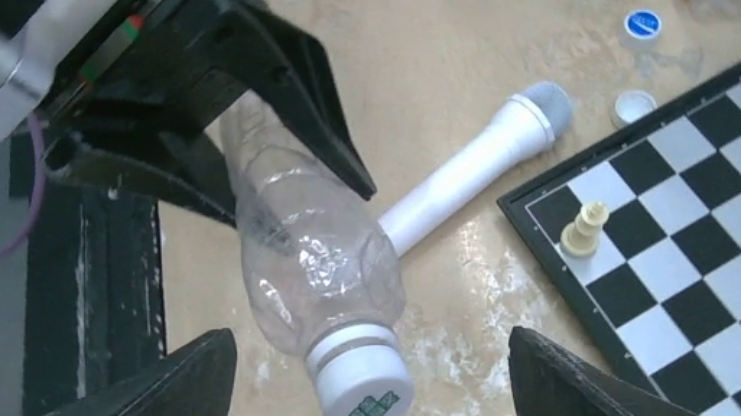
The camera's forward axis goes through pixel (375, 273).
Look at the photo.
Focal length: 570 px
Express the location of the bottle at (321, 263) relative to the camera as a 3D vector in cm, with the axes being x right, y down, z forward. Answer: (-1.8, -0.3, 19.4)
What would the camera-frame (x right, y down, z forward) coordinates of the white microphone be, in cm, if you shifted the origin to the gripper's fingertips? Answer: (11.6, -13.0, 25.7)
